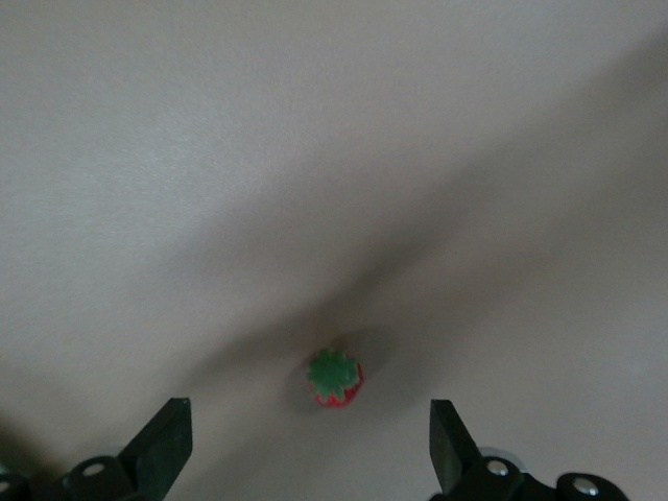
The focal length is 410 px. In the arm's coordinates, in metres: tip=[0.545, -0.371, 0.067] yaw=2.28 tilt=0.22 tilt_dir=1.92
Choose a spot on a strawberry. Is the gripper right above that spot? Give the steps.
Strawberry: pixel (335, 373)
Spot straight below the gripper: (294, 343)
Gap right in the image ~ 0.020 m
Gap up in the image ~ -0.011 m
Image right, in the arm's axes = (cos(yaw), sin(yaw)) = (cos(2.28), sin(2.28)) = (-0.651, 0.759)
Image up, in the arm's axes = (-sin(yaw), cos(yaw)) = (-0.759, -0.651)
Move = gap right * image right + gap up * image up = 0.020 * (-0.651, 0.759) + (-0.011) * (-0.759, -0.651) = (-0.005, 0.022) m
Goal = tip + move = (0.545, -0.371) + (-0.005, 0.022) = (0.540, -0.349) m
Distance to move = sqrt((-0.005)**2 + 0.022**2) = 0.023 m
Lined up (within 0.02 m)? 0.023 >= 0.02, so no
